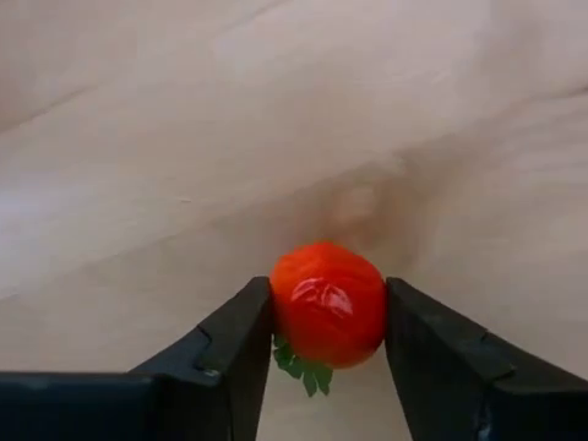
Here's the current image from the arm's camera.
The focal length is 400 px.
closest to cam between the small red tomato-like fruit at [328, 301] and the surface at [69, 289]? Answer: The small red tomato-like fruit at [328, 301] is closest.
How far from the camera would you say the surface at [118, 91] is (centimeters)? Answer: That's 11.5 cm.
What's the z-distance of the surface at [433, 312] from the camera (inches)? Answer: Around 3.3 in.
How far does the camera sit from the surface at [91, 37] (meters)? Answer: 0.111 m, roughly.
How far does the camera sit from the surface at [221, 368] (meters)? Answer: Depth: 0.062 m.
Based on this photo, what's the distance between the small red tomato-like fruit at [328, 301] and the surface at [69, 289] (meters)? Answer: Straight line: 0.096 m.
